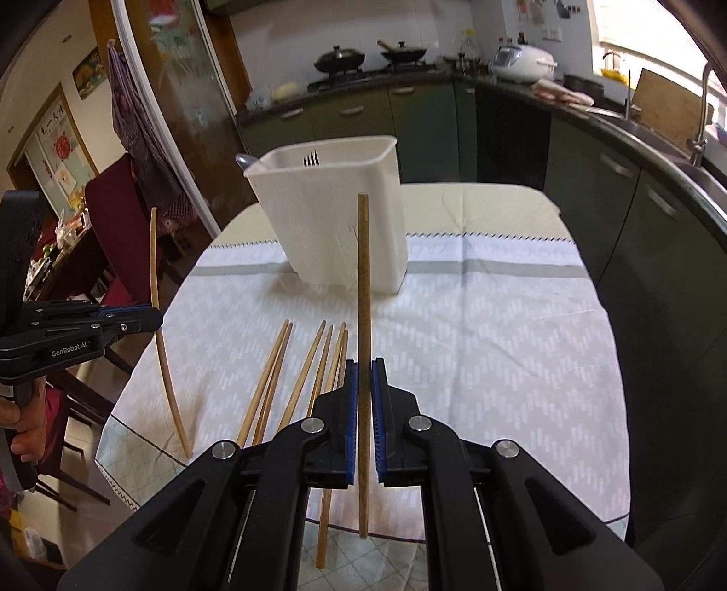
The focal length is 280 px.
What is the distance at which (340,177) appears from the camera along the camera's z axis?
0.208 meters

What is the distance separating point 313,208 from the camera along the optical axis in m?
0.246

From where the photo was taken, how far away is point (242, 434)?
23.1 cm

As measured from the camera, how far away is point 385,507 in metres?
0.172

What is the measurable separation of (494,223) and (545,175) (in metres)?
0.741

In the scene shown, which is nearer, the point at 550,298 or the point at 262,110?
the point at 550,298

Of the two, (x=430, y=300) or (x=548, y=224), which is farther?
(x=548, y=224)

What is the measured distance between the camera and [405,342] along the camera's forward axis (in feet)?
0.882

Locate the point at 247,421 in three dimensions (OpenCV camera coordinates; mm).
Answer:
(-113, 122, 240)

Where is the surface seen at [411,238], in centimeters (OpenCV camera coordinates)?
(6.4, -7.6, 36.9)

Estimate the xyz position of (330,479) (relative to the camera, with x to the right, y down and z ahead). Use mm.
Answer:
(-9, 50, 65)

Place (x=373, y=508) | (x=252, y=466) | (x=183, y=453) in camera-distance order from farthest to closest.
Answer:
(x=183, y=453), (x=373, y=508), (x=252, y=466)

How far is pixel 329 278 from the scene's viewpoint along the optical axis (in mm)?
329

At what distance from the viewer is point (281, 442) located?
7.1 centimetres

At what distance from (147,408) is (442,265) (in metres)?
0.418

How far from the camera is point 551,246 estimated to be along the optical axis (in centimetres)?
31.3

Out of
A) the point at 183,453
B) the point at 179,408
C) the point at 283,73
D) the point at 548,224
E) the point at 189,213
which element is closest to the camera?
the point at 183,453

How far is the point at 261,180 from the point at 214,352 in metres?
0.209

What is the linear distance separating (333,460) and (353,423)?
1.6cm

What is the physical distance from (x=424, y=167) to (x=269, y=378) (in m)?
1.757

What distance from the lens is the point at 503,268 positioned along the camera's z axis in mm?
304

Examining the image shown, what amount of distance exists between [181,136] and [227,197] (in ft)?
1.352

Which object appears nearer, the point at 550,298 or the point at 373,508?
the point at 373,508
